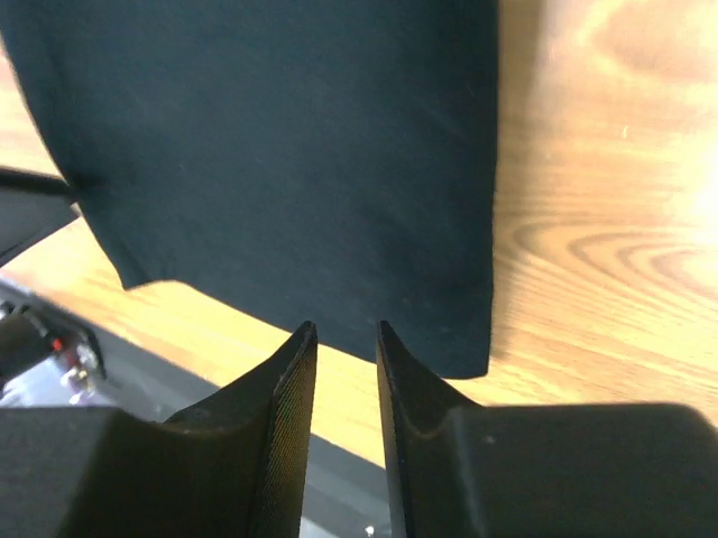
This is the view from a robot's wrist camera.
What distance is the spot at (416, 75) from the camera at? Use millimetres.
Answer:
153
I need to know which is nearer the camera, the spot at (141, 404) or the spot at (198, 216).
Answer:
spot at (198, 216)
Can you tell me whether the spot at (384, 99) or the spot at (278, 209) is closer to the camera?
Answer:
spot at (384, 99)
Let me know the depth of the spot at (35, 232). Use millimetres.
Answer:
217
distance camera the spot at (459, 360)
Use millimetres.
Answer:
210
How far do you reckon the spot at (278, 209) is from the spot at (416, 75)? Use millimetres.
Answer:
91
